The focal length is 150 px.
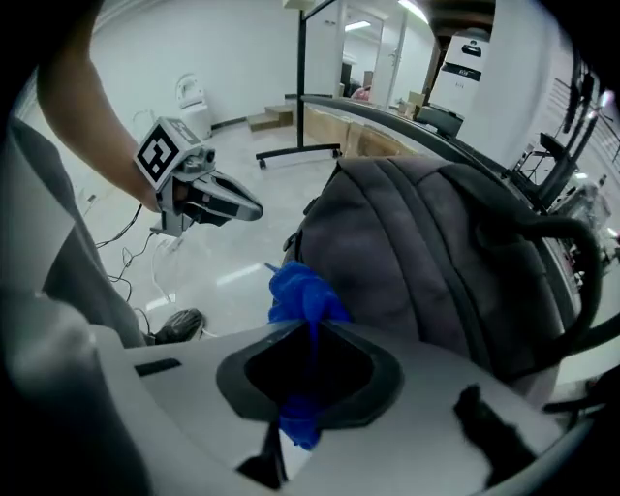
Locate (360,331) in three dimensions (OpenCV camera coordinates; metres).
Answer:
(0.030, 0.053, 0.083)

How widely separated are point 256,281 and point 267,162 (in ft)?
2.660

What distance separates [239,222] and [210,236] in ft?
0.442

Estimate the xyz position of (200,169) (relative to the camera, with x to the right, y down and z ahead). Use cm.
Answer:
(-15.8, -11.1, 15.9)

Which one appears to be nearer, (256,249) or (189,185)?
(189,185)

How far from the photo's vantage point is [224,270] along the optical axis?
452 millimetres

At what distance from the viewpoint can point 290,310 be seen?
120 millimetres

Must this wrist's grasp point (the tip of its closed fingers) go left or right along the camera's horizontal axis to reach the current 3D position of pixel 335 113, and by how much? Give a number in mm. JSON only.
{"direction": "right", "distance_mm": 167}

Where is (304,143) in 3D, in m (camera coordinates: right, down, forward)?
(-0.074, -0.909, 1.108)

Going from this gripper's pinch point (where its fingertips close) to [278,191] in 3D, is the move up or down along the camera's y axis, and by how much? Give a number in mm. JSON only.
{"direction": "up", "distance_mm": 343}

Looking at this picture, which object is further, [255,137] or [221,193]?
[255,137]

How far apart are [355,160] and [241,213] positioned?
0.532ft

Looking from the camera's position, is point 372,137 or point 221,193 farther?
point 372,137

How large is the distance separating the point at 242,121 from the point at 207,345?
2963mm

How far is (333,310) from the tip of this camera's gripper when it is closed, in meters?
0.025

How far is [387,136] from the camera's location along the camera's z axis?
0.545 m

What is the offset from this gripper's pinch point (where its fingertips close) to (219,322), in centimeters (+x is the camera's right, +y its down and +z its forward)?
(-27.1, 16.5, 25.6)

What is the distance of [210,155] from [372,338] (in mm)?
284

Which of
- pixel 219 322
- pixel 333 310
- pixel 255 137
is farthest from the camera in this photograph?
pixel 255 137

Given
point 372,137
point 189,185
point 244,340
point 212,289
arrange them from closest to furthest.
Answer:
1. point 244,340
2. point 189,185
3. point 212,289
4. point 372,137

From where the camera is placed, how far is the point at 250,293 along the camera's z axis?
419 millimetres

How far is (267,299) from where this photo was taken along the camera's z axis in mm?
412

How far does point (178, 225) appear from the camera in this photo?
17.2 centimetres

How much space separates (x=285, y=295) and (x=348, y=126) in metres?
1.044

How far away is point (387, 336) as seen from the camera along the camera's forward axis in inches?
2.89

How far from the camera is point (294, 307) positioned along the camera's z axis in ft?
0.393

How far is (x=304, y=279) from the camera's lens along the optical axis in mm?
125
